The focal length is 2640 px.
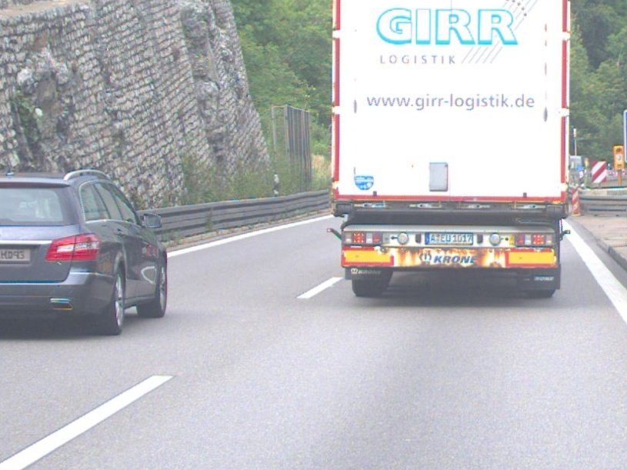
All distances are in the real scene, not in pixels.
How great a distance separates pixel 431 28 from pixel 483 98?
2.97 ft

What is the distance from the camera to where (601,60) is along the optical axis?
27.3m

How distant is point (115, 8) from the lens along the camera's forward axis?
51398 millimetres

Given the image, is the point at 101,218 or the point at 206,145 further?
the point at 206,145

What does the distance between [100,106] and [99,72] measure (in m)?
0.86

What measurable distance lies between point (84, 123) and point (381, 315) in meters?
19.4

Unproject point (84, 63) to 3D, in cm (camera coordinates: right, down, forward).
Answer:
(-393, -293, 4549)

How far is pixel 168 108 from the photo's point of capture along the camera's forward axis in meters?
56.1

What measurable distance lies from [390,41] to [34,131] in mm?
14421

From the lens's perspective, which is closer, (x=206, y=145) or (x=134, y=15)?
(x=134, y=15)

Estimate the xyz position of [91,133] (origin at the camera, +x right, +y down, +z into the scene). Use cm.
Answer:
(-384, -175, 4586)

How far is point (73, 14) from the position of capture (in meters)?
46.9

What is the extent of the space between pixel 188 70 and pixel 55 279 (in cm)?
4224

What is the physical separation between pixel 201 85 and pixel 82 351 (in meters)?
44.7

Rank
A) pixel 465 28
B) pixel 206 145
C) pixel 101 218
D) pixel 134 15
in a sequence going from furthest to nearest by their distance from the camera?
1. pixel 206 145
2. pixel 134 15
3. pixel 465 28
4. pixel 101 218

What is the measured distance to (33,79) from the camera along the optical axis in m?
41.7

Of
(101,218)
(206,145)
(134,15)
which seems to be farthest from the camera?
(206,145)

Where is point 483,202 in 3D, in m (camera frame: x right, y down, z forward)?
(1.77, -0.34, 27.39)

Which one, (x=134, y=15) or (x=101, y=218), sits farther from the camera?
(x=134, y=15)

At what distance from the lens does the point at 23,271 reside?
21840mm

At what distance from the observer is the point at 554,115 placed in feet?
89.9

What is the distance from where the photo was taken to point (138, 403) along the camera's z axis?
16.8 metres

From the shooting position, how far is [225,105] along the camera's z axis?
70.9m
